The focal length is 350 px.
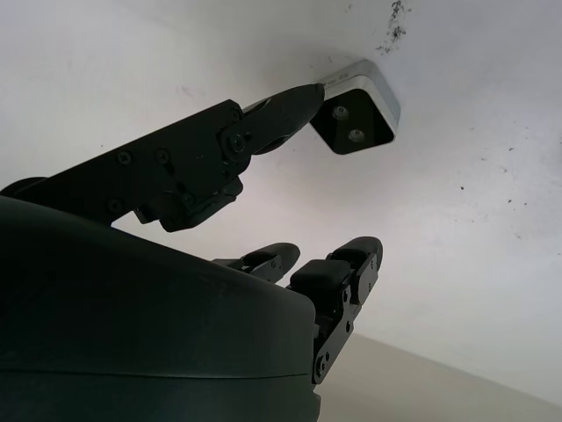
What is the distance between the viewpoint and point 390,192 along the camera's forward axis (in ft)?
0.796

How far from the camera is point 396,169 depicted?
0.223 metres

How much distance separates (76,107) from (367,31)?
0.777ft

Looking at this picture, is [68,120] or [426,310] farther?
[426,310]

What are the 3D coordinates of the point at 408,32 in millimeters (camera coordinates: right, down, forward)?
(55, -82, 157)

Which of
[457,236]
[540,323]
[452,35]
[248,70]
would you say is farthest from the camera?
[540,323]

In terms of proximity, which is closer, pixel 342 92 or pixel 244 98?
pixel 342 92

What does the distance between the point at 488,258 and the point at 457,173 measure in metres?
0.102

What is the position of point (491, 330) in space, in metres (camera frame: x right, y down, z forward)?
(0.220, 0.127, 0.370)

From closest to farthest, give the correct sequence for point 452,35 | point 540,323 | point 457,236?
point 452,35, point 457,236, point 540,323

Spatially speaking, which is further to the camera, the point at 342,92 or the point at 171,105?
the point at 171,105

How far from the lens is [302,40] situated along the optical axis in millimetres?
174

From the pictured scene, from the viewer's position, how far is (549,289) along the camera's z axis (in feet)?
0.920

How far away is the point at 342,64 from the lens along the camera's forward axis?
0.177 meters

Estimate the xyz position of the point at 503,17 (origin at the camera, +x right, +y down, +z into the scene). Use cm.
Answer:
(8.9, -8.1, 14.2)

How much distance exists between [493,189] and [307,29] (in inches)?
5.75

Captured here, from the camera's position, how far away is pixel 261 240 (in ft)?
1.196

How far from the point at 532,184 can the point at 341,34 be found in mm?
141

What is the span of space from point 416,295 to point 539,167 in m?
0.205

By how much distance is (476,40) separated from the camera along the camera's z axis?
15.0cm

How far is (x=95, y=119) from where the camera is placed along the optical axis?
280mm

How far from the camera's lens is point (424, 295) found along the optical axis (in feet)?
1.168

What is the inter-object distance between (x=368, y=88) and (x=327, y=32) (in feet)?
0.115
